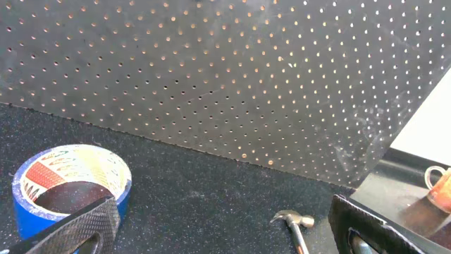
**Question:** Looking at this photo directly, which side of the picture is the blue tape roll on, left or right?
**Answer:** left

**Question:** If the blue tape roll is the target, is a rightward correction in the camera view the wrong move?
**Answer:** yes

